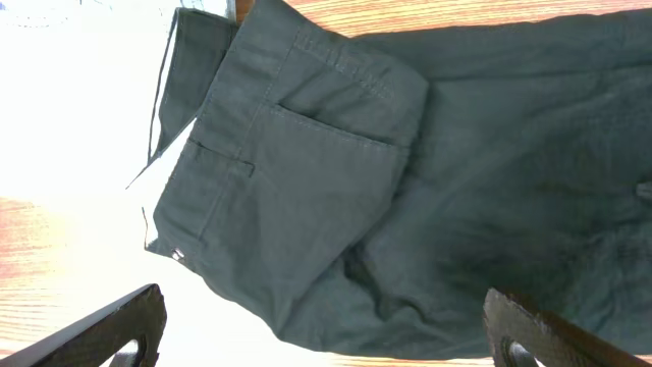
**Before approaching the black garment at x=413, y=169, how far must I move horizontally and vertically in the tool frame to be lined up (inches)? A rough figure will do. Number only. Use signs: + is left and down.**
-3, 2

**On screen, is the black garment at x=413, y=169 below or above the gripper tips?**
above

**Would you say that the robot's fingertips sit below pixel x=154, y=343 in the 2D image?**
no

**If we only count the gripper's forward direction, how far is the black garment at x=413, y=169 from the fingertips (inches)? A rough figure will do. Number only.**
8

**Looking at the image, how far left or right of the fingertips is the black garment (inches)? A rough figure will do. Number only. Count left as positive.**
-3

